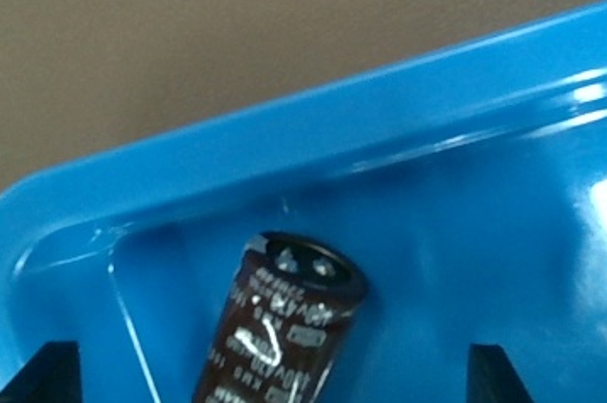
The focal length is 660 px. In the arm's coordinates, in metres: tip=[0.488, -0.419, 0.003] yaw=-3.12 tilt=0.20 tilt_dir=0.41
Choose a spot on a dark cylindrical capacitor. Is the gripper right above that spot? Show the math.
Dark cylindrical capacitor: pixel (267, 371)
Going straight down, the gripper lands at: (274, 380)
Gap right in the image: about 0.004 m
Gap up in the image: about 0.013 m
Image right, in the arm's axes = (cos(yaw), sin(yaw)) = (cos(-3.12), sin(-3.12)) = (-1.000, -0.022)
Image up, in the arm's axes = (-sin(yaw), cos(yaw)) = (0.022, -1.000)
Move = gap right * image right + gap up * image up = 0.004 * (-1.000, -0.022) + 0.013 * (0.022, -1.000) = (-0.004, -0.013) m
Goal = tip + move = (0.488, -0.419) + (-0.004, -0.013) = (0.484, -0.432) m
Length of the move = sqrt((-0.004)^2 + (-0.013)^2) = 0.014 m
Lined up (within 0.02 m)? 0.014 < 0.02, so yes
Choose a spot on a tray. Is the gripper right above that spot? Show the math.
Tray: pixel (446, 82)
Going straight down, the gripper lands at: (274, 380)
Gap right in the image: about 0.042 m
Gap up in the image: about 0.076 m
Image right, in the arm's axes = (cos(yaw), sin(yaw)) = (cos(-3.12), sin(-3.12)) = (-1.000, -0.022)
Image up, in the arm's axes = (-sin(yaw), cos(yaw)) = (0.022, -1.000)
Move = gap right * image right + gap up * image up = 0.042 * (-1.000, -0.022) + 0.076 * (0.022, -1.000) = (-0.040, -0.077) m
Goal = tip + move = (0.488, -0.419) + (-0.040, -0.077) = (0.448, -0.496) m
Length of the move = sqrt((-0.040)^2 + (-0.077)^2) = 0.087 m
Lined up (within 0.02 m)? 0.087 >= 0.02, so no
